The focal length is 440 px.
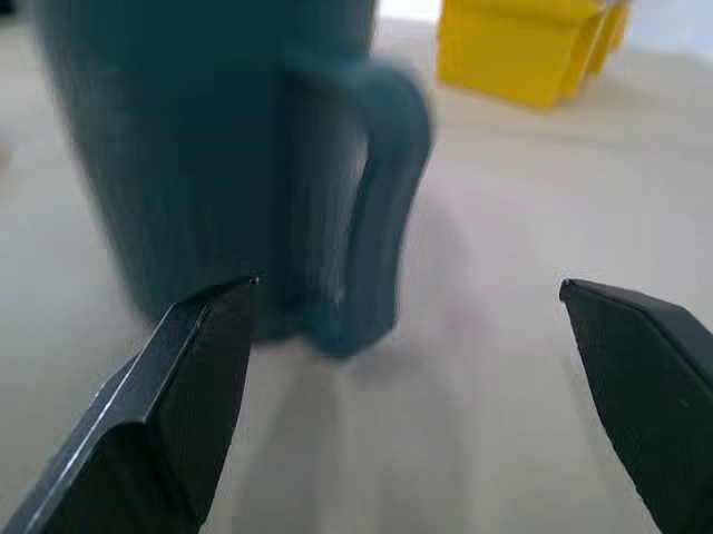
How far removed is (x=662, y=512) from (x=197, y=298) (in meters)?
0.083

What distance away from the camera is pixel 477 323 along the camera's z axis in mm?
139

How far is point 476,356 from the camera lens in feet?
0.430

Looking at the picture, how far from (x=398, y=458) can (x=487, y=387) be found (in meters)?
0.033

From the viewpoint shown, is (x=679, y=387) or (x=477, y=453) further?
(x=477, y=453)

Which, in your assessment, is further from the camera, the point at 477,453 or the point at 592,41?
the point at 592,41

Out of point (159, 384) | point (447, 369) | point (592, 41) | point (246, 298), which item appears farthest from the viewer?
point (592, 41)

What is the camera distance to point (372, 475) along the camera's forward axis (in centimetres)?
10.5

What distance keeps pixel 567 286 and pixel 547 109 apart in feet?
0.952

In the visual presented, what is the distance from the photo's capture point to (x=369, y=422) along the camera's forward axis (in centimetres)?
11.5

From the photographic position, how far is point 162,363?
0.063 m

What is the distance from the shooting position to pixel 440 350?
0.433 ft

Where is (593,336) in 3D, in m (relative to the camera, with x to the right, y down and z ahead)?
(0.049, 0.014, 0.089)

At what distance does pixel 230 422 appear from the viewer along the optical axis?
7.9cm

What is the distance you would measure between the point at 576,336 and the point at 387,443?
0.052 metres

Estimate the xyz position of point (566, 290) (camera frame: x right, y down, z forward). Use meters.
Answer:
(0.049, 0.005, 0.099)

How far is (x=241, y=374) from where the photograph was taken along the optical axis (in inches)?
3.37

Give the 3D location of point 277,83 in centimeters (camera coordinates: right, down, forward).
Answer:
(-1.4, -3.6, 8.5)

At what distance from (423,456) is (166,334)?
72 mm

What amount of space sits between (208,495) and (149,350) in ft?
0.083

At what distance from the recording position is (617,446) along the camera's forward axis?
0.079 meters

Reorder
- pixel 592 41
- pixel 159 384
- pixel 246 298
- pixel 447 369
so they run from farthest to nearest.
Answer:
pixel 592 41 > pixel 447 369 > pixel 246 298 > pixel 159 384
